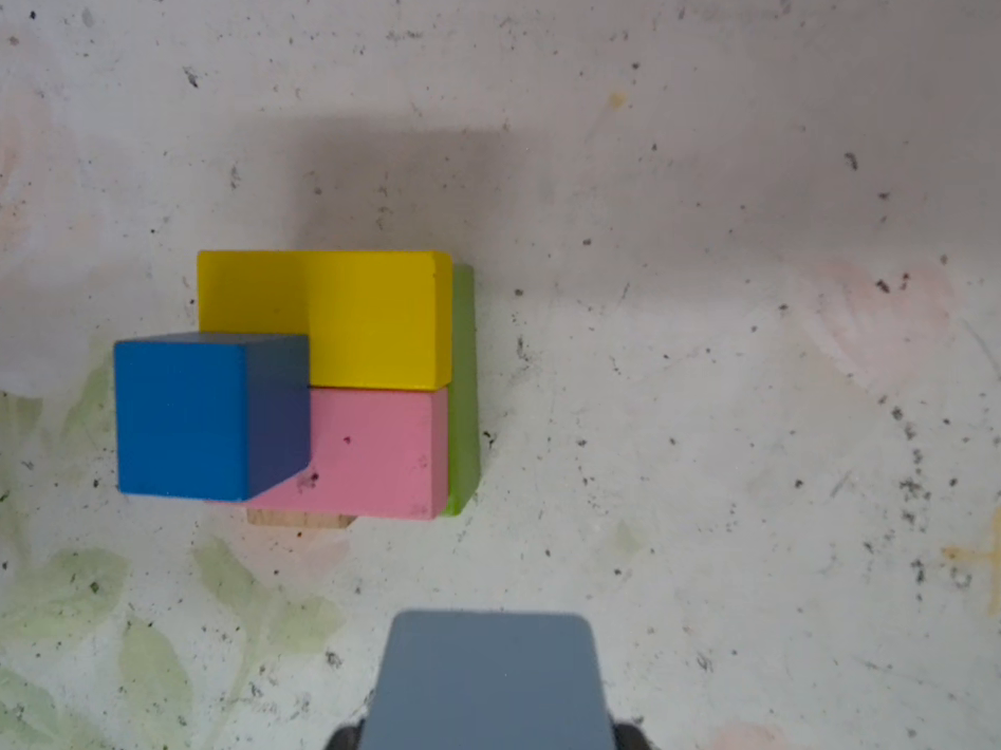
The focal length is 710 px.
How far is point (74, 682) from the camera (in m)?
0.244
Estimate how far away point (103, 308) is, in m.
0.228
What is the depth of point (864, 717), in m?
0.195
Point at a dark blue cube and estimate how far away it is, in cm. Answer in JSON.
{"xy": [212, 391], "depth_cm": 13.8}
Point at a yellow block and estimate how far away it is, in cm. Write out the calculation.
Position in the image: (368, 303)
Edge pixels: (200, 321), (450, 321)
Size in the image = 450 - 200 = 250 px
Actual size: about 6.1 cm
Distance from the camera = focal length * actual size / size in the image = 710 * 6.1 / 250 = 17.3 cm
